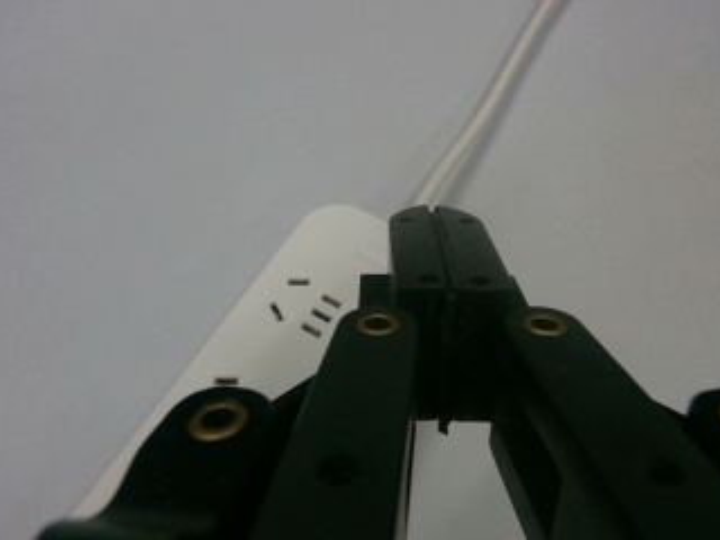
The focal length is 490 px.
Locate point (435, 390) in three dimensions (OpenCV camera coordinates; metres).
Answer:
(0.013, 0.021, 0.085)

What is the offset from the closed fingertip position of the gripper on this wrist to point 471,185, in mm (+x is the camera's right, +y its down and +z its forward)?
(36, -48, 125)

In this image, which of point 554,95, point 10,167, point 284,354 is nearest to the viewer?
point 284,354

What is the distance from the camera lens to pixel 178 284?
213 mm

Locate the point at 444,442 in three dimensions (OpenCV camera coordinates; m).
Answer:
(0.032, 0.064, 0.179)

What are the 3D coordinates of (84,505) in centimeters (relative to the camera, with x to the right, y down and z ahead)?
(-7.7, 6.6, 14.1)

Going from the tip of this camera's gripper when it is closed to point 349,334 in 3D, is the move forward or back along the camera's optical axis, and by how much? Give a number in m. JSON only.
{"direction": "back", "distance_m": 0.037}

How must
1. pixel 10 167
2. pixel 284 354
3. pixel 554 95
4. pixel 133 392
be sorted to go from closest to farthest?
pixel 284 354 → pixel 133 392 → pixel 10 167 → pixel 554 95

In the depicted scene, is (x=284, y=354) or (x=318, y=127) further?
(x=318, y=127)

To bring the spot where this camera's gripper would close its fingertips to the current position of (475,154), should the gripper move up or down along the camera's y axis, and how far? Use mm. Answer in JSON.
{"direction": "up", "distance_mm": 66}

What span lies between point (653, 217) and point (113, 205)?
25.7cm

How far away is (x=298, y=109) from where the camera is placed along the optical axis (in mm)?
262

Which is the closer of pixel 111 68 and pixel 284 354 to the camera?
pixel 284 354

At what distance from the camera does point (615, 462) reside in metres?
0.05

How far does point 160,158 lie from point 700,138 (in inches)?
11.15

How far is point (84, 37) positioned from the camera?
29.2 cm

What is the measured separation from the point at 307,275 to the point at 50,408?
0.11 m

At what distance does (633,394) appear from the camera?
60 millimetres

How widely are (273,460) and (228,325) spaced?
0.11 meters

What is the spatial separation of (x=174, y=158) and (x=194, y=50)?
0.265ft

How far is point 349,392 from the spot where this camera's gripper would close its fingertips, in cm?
5.3

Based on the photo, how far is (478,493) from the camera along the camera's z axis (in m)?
0.17

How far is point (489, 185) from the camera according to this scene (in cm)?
23.6

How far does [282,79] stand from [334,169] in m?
0.07

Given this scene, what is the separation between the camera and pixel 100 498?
5.58 inches

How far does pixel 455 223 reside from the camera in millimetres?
109

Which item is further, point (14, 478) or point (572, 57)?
point (572, 57)
